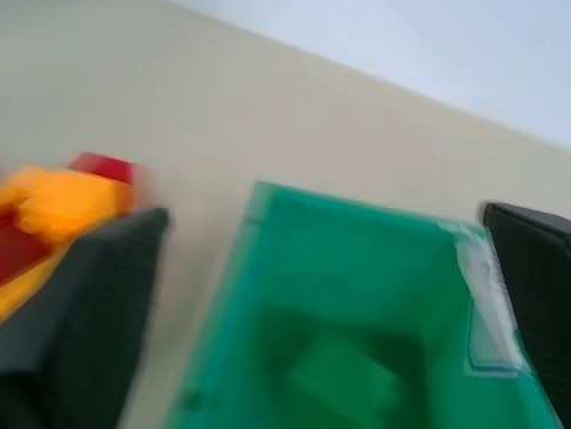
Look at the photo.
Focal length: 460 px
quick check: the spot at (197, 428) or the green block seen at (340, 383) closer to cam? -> The spot at (197, 428) is nearer.
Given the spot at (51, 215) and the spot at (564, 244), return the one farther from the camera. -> That would be the spot at (51, 215).
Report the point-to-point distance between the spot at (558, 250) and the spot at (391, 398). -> approx 156 mm
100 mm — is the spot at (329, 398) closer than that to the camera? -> Nope.
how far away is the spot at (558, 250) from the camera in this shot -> Looks like 72 mm.
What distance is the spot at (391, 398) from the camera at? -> Approximately 208 mm.
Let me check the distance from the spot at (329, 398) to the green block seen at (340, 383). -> I'd say 8 mm.
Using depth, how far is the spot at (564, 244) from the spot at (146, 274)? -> Straight line: 74 mm.
